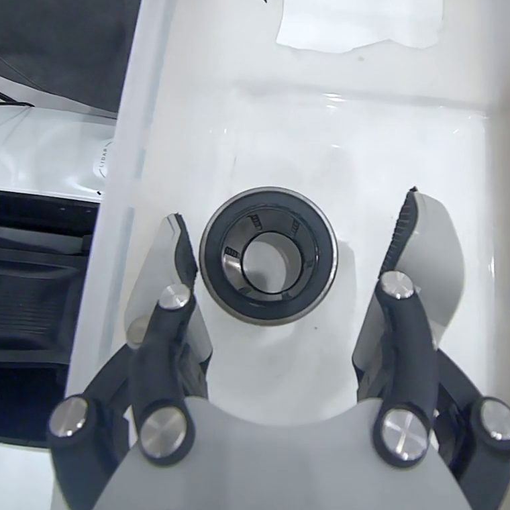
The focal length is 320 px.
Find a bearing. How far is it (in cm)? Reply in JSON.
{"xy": [318, 255], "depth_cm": 12.2}
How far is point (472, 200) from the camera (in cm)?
19.7
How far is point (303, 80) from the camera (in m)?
0.198
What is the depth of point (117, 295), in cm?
9.2
